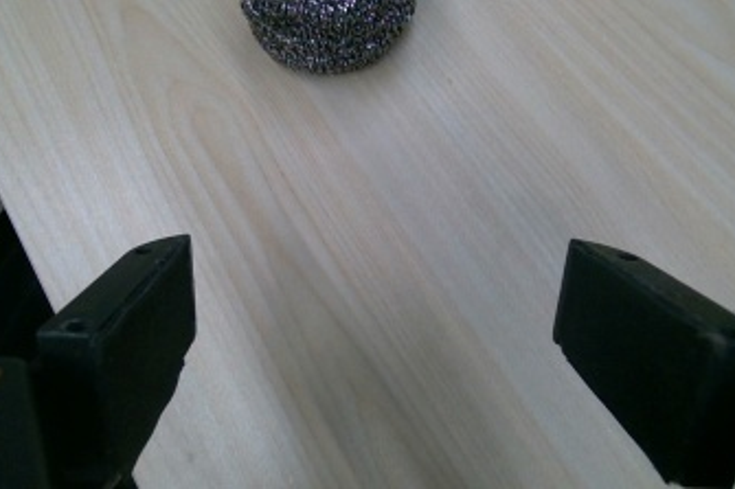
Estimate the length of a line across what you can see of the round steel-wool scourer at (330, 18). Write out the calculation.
Actual size ≈ 5.0 cm
Endpoints: (249, 18), (409, 18)
Apparent size = 409 - 249 = 160 px
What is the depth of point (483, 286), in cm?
14.6
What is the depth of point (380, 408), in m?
0.138
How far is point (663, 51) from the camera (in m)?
0.161
